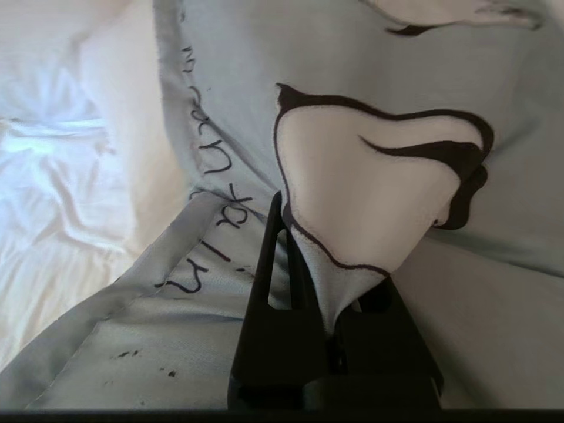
Q: Please compare point column 91, row 247 and point column 98, row 143 and say which is nearer to the camera.
A: Going with point column 91, row 247.
Q: Report the depth value at point column 126, row 61.
A: Around 24.0 in.
Q: Relative to the camera, is point column 23, row 244 nearer than point column 124, row 88? (Y/N)
A: N.
Q: Estimate depth: point column 74, row 44.
A: The camera is 29.5 in from point column 74, row 44.
Q: Tell me the distance from the viewpoint to point column 23, row 73.
A: About 31.6 in.
